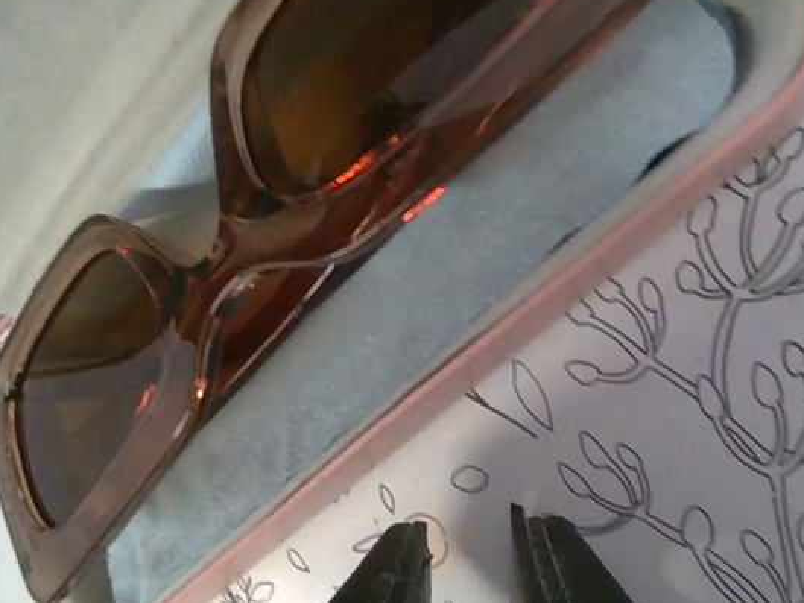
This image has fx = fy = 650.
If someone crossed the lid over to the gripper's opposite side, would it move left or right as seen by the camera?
right

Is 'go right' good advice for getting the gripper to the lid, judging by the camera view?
no

